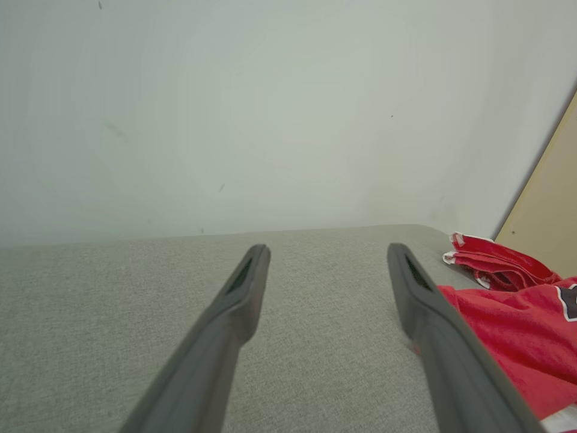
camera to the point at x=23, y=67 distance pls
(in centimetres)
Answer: It's 38.9 centimetres away.
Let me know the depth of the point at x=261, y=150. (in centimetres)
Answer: Its depth is about 58.8 centimetres.
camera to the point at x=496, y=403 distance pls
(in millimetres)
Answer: I'd estimate 50 millimetres.
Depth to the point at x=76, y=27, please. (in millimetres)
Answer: Maybe 393 millimetres.
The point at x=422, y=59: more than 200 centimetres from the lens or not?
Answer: no
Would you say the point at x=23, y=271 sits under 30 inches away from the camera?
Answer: yes
